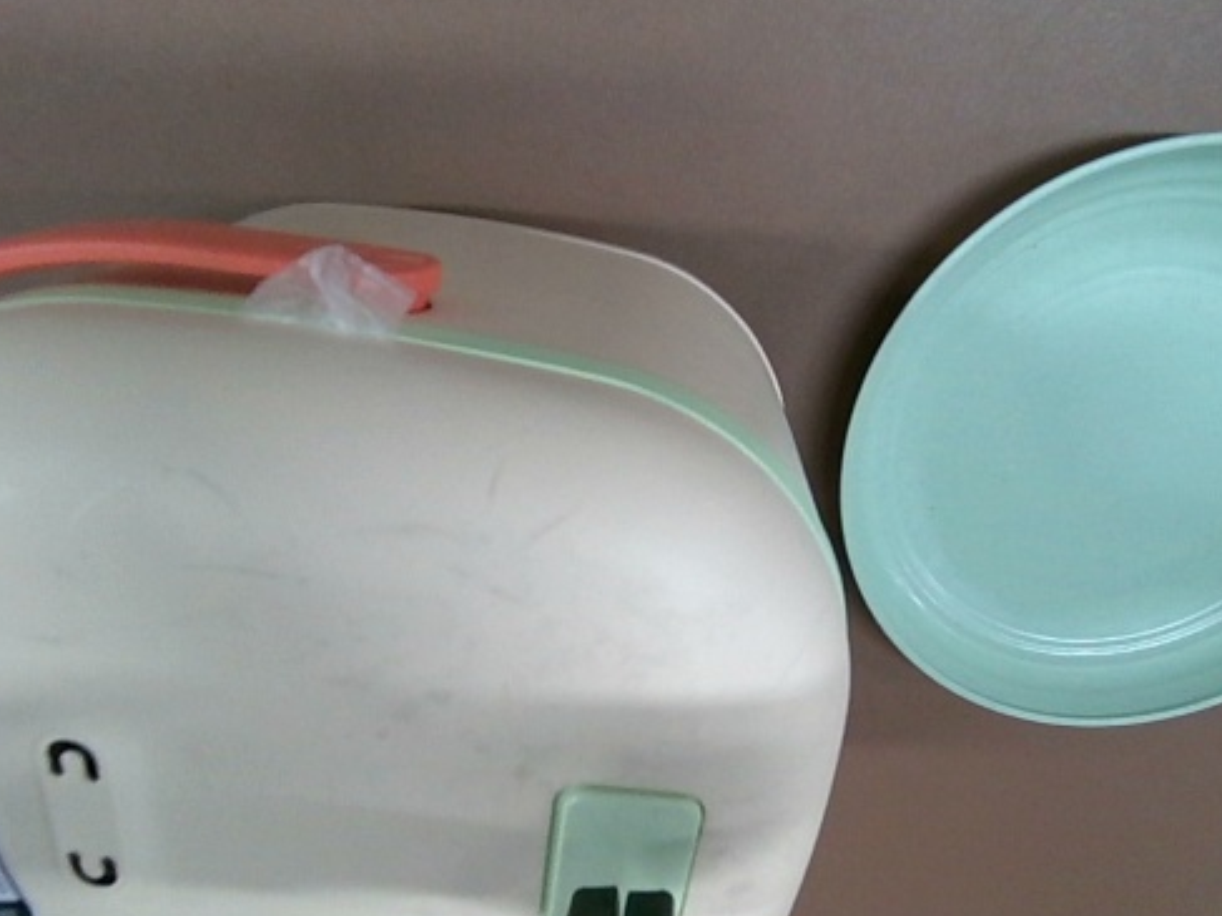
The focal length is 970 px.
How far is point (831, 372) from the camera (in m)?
0.315
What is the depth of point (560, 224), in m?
0.294
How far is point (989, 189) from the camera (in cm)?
28.7
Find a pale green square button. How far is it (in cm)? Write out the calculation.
Pixel: (633, 829)
Endpoints: (546, 868), (688, 882)
Size in pixels = √((688 - 546)² + (882 - 868)²) = 143 px
Real size ≈ 2.5 cm
Distance from the camera = focal length · real size / size in pixels = 970 · 2.5 / 143 = 17.0 cm
